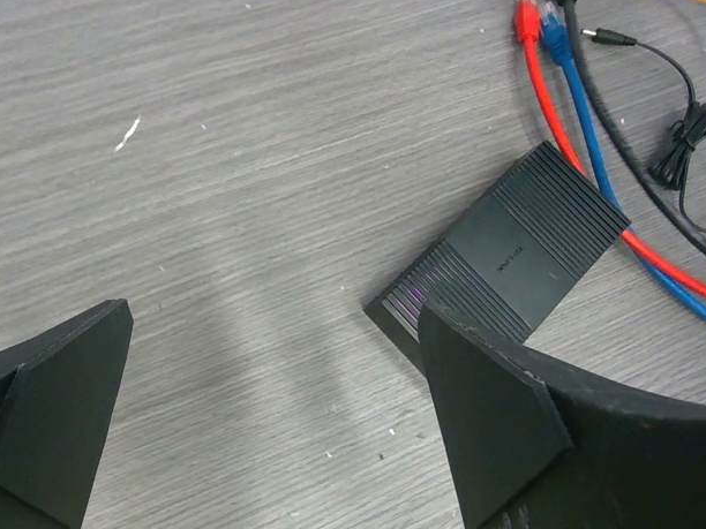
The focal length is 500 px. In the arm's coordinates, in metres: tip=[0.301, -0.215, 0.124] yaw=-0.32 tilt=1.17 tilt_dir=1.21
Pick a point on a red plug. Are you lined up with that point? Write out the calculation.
Red plug: pixel (525, 10)
Where the gripper would land if lowered straight down: (250, 352)
Offset right in the picture ≈ 0.171 m
Offset up in the picture ≈ 0.218 m
Picture right, in the arm's axes = (cos(yaw), sin(yaw)) = (cos(-0.32), sin(-0.32)) = (0.949, -0.315)
Picture up, in the arm's axes = (-sin(yaw), cos(yaw)) = (0.315, 0.949)
Move = offset right * picture right + offset up * picture up = 0.171 * (0.949, -0.315) + 0.218 * (0.315, 0.949) = (0.231, 0.153) m
New position = tip + move = (0.301, -0.215) + (0.231, 0.153) = (0.532, -0.062) m
Distance to move = sqrt(0.231^2 + 0.153^2) = 0.277 m
Lined up (within 0.02 m)? 0.277 >= 0.02, so no
